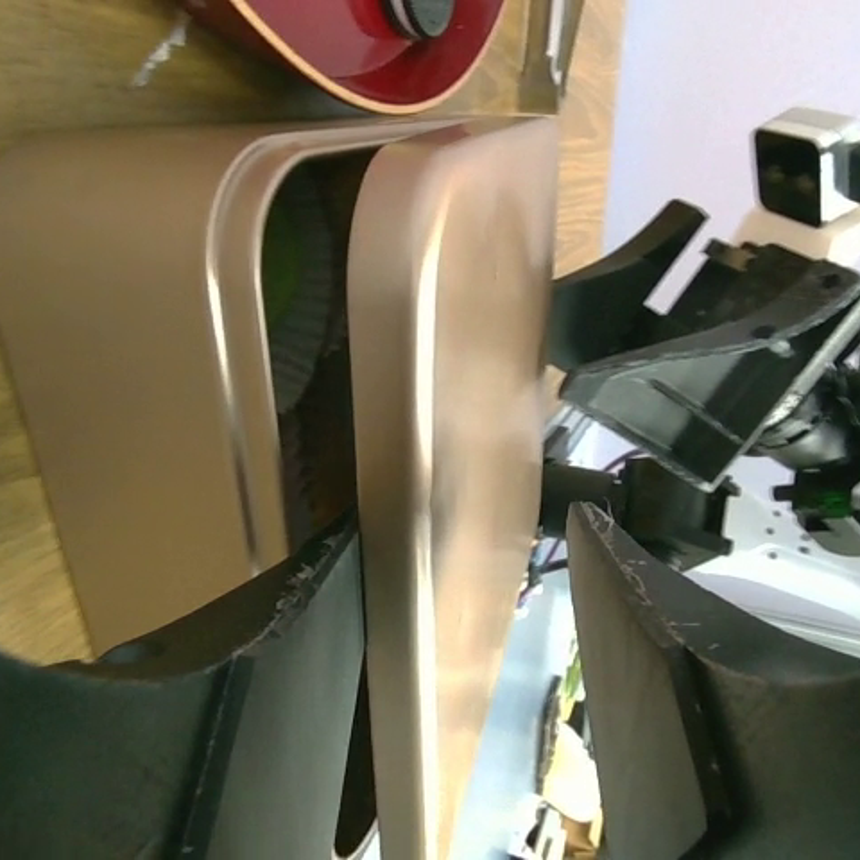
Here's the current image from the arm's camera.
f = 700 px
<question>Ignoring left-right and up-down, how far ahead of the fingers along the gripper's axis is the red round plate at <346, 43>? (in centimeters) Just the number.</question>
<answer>16.0</answer>
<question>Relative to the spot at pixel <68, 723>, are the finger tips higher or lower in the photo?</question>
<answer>higher</answer>
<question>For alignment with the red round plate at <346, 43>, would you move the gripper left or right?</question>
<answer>left</answer>
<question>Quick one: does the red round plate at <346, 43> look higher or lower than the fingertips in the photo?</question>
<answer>higher</answer>
